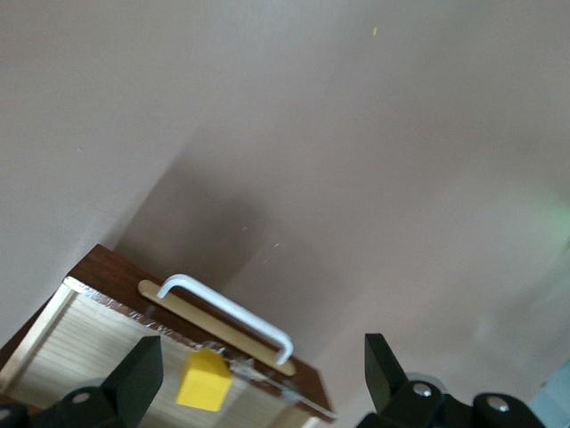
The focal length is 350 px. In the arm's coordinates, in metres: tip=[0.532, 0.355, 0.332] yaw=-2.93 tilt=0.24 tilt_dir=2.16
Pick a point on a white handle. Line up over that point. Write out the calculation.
White handle: at (179, 280)
Going straight down, the gripper lands at: (254, 179)
Error right in the picture ≈ -0.082 m
Error up in the picture ≈ -0.068 m
Picture right, in the arm's axes = (cos(yaw), sin(yaw)) = (cos(-2.93), sin(-2.93)) = (-0.978, -0.210)
Picture up, in the arm's axes = (-sin(yaw), cos(yaw)) = (0.210, -0.978)
Move = error right × picture right + error up × picture up = -0.082 × (-0.978, -0.210) + (-0.068) × (0.210, -0.978) = (0.066, 0.084) m
New position = tip + move = (0.532, 0.355) + (0.066, 0.084) = (0.598, 0.439) m
Distance to move = √(0.066² + 0.084²) = 0.107 m
Lined up before the move (within 0.02 m)? 0.107 ≥ 0.02, so no
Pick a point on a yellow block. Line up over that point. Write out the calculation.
Yellow block: at (207, 376)
Going straight down, the gripper lands at: (254, 179)
Error right in the picture ≈ -0.062 m
Error up in the picture ≈ -0.173 m
Picture right, in the arm's axes = (cos(yaw), sin(yaw)) = (cos(-2.93), sin(-2.93)) = (-0.978, -0.210)
Picture up, in the arm's axes = (-sin(yaw), cos(yaw)) = (0.210, -0.978)
Move = error right × picture right + error up × picture up = -0.062 × (-0.978, -0.210) + (-0.173) × (0.210, -0.978) = (0.024, 0.182) m
New position = tip + move = (0.532, 0.355) + (0.024, 0.182) = (0.556, 0.537) m
Distance to move = √(0.024² + 0.182²) = 0.184 m
Lined up before the move (within 0.02 m)? 0.184 ≥ 0.02, so no
